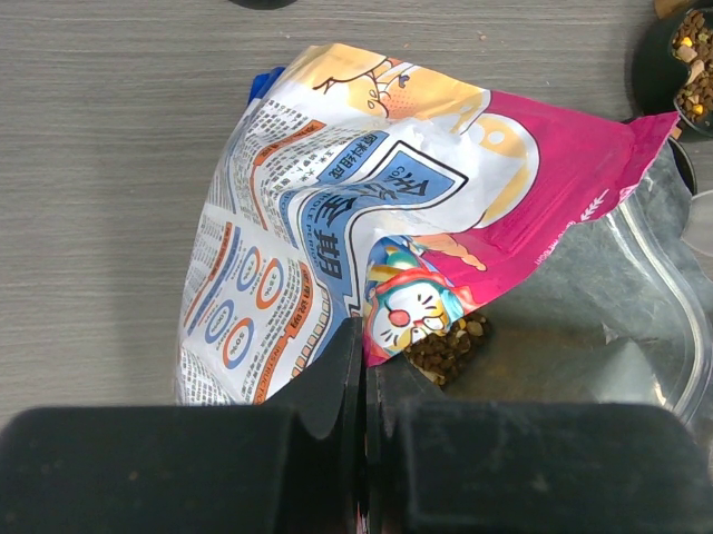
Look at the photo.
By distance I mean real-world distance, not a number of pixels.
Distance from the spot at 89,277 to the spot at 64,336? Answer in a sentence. The direct distance between the spot at 64,336 and the spot at 89,277 works out to 5.7 centimetres.
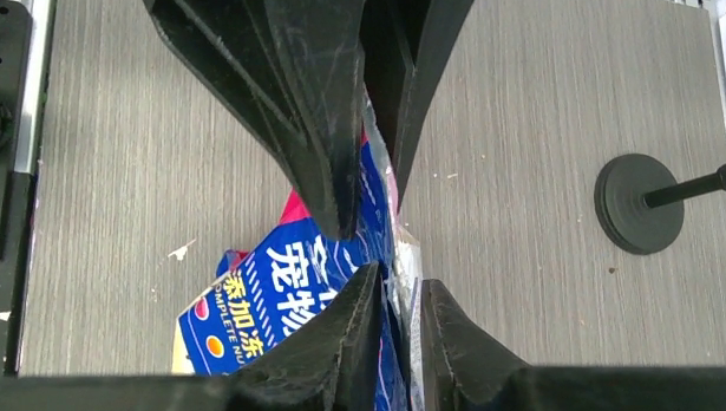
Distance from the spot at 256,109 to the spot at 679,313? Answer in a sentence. The direct distance between the spot at 679,313 and the spot at 256,109 works out to 54.5 centimetres.
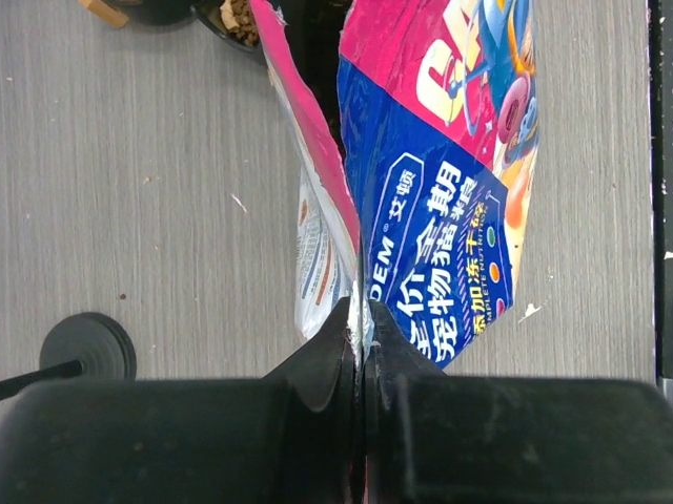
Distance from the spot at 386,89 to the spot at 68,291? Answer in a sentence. The direct distance between the spot at 68,291 and the spot at 386,89 works out to 50.5 centimetres.
